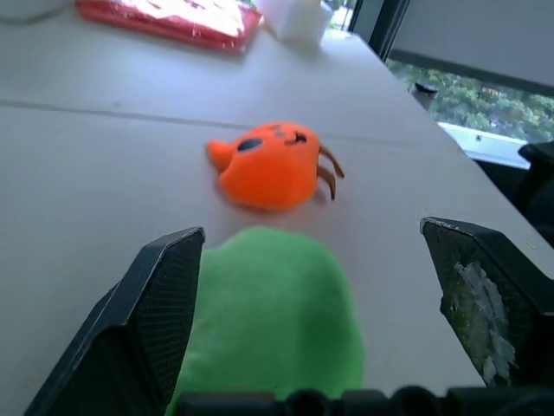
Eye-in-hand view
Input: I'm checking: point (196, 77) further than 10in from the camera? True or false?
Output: True
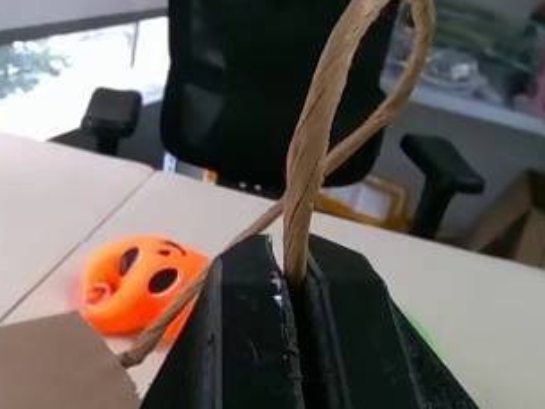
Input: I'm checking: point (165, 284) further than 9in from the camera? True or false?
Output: True
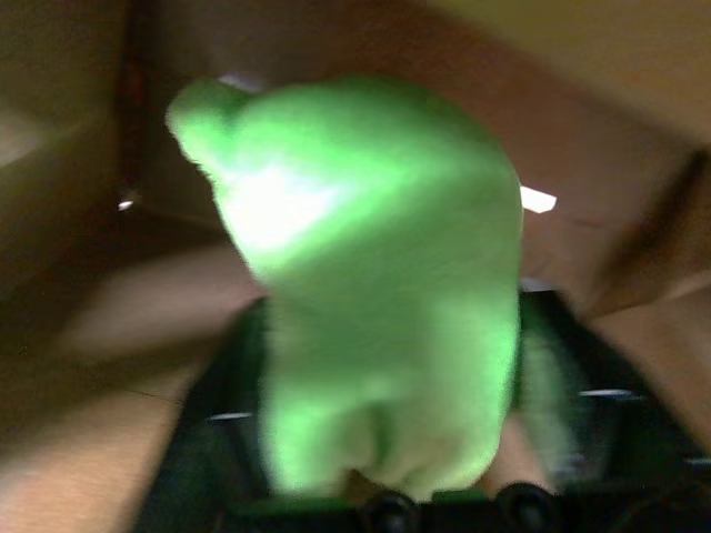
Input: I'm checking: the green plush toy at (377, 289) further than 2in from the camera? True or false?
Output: True
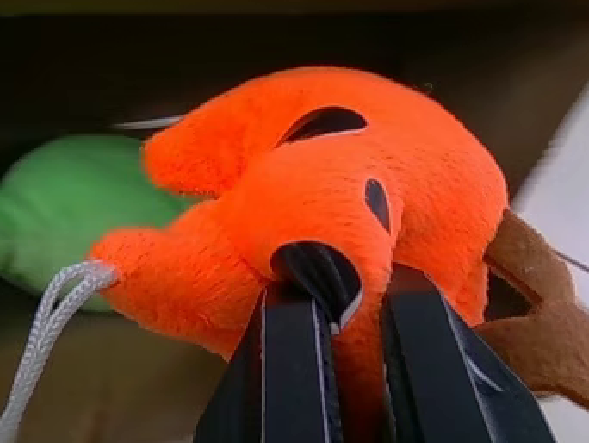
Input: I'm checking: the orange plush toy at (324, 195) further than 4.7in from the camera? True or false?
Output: False
